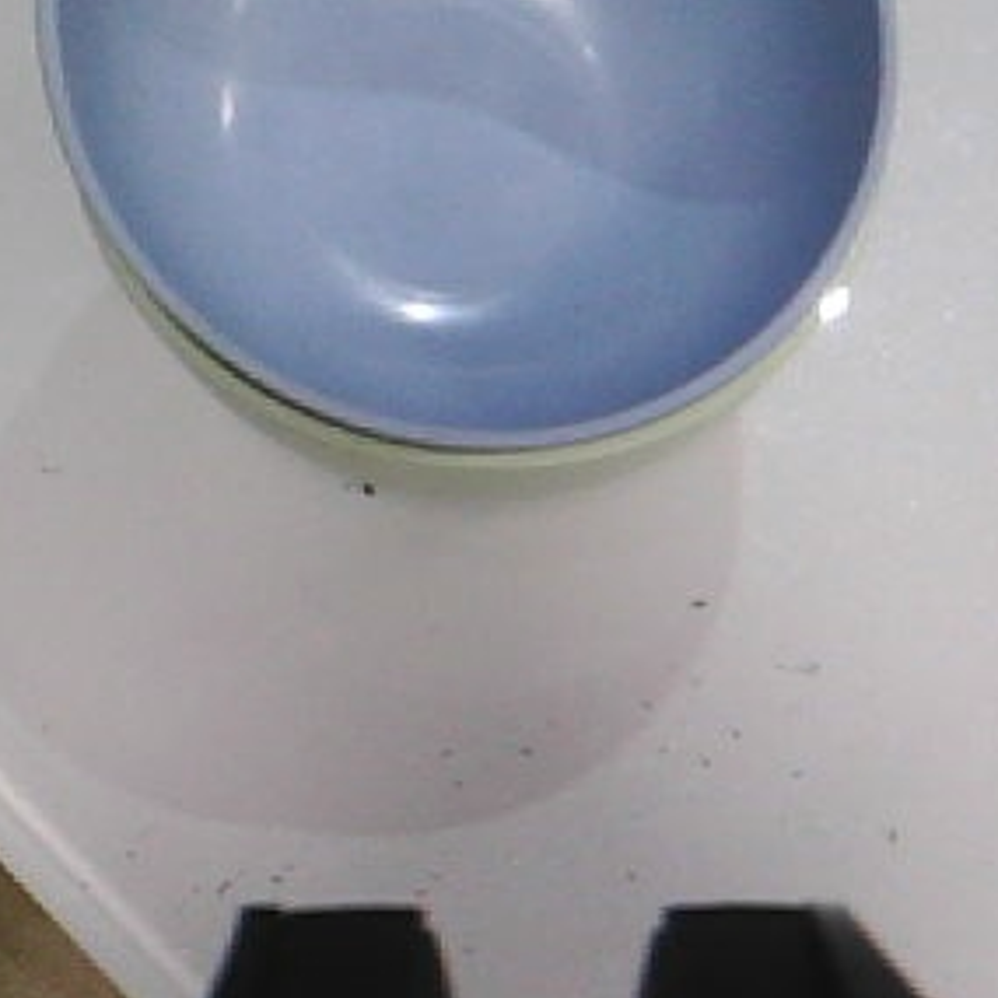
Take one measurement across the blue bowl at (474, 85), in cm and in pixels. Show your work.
Actual size ~ 13.2 cm
Edges: (54, 112), (887, 112)
Apparent size = 887 - 54 = 833 px
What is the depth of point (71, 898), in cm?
29.4
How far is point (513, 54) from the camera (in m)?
0.330
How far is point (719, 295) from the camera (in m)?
0.299
